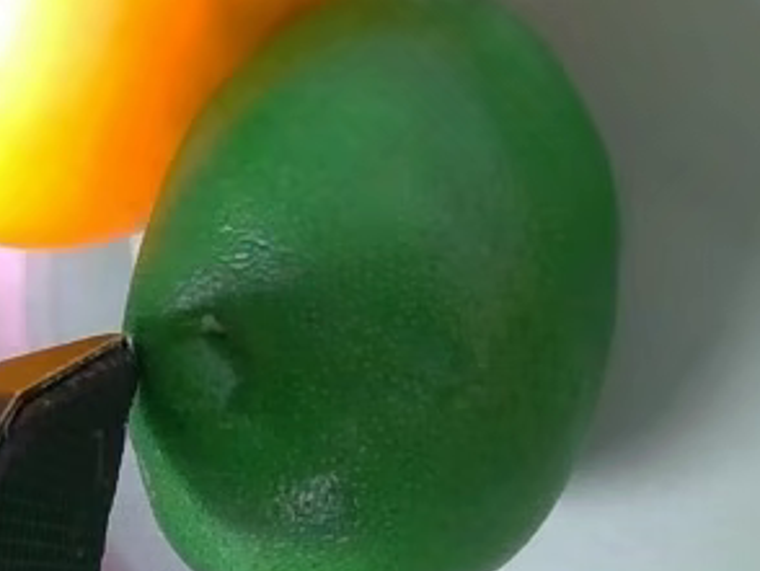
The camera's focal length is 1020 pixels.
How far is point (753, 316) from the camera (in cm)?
12.2
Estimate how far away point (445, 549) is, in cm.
10.0
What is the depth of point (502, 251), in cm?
9.5
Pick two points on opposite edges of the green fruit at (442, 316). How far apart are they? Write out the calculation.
Real size ≈ 4.8 cm
Edges: (143, 250), (605, 352)
Size in the image = √((605 − 143)² + (352 − 250)²) = 473 px
